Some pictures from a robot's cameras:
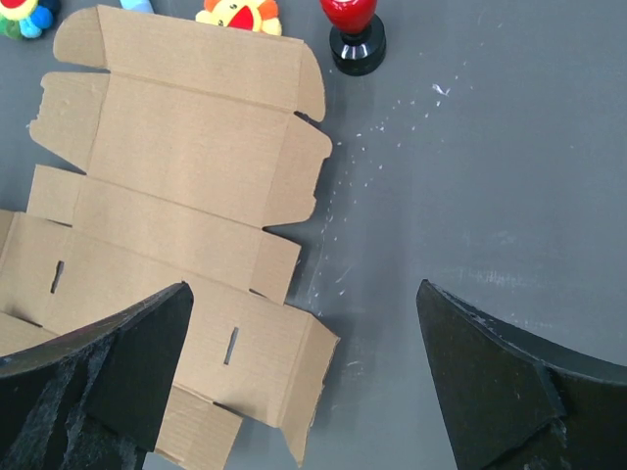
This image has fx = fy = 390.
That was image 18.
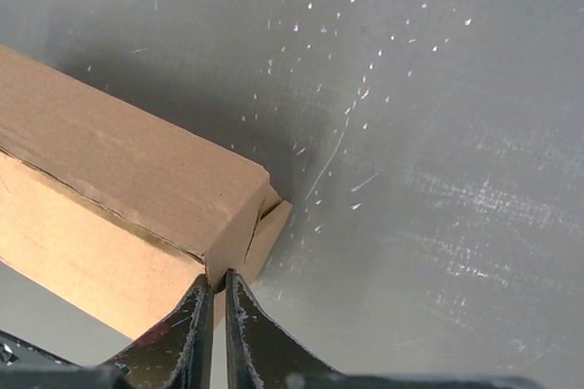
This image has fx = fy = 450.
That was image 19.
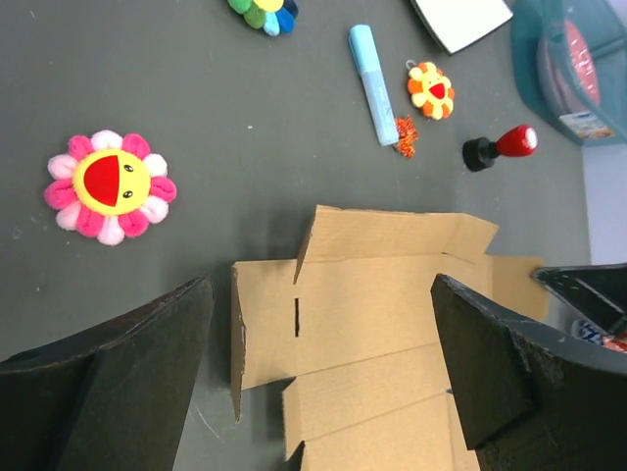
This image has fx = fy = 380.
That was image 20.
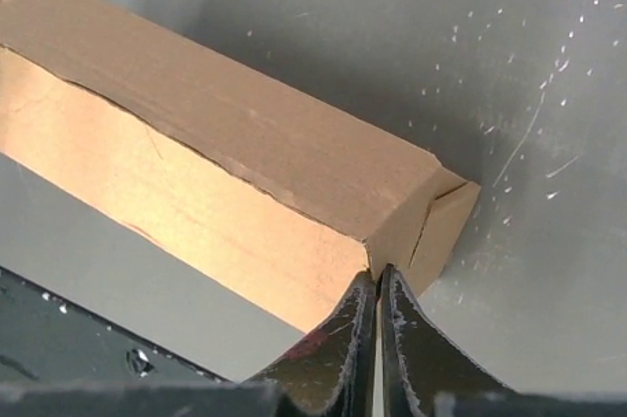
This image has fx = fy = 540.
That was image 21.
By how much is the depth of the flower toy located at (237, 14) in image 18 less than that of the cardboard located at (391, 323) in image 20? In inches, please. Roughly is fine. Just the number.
2

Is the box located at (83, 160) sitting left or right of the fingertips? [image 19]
left

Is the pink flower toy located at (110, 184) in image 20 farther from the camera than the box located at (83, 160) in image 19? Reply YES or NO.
YES.

